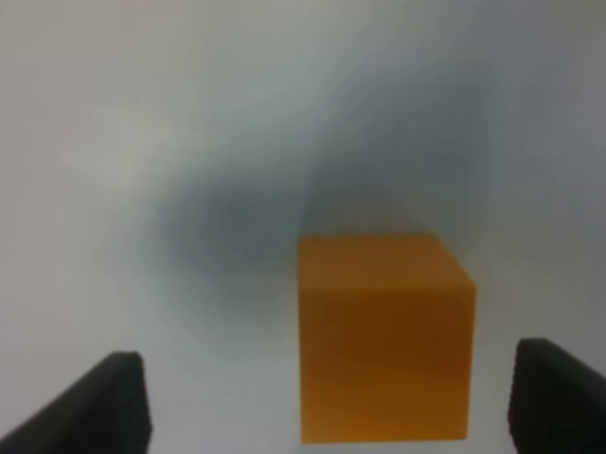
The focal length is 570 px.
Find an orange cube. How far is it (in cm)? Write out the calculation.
Pixel: (383, 335)
Endpoints: (299, 339), (472, 336)
Span in pixels = sqrt((472 - 299)^2 + (339 - 336)^2) = 173 px
Real span: about 3.9 cm
Depth = focal length * real span / span in pixels = 570 * 3.9 / 173 = 12.8 cm
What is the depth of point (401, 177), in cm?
16.1
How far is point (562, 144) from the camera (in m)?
0.159
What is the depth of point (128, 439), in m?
0.108
